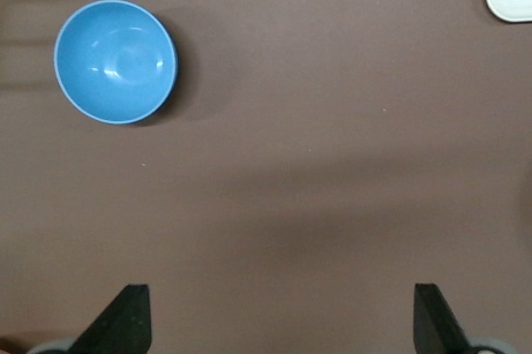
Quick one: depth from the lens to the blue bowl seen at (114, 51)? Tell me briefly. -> Approximately 20.6 inches.
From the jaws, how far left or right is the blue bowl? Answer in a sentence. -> That's 8.7 inches to the left.
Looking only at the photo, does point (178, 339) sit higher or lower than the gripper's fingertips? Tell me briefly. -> Point (178, 339) is lower in the photo.
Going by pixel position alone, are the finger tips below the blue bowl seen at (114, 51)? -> Yes.
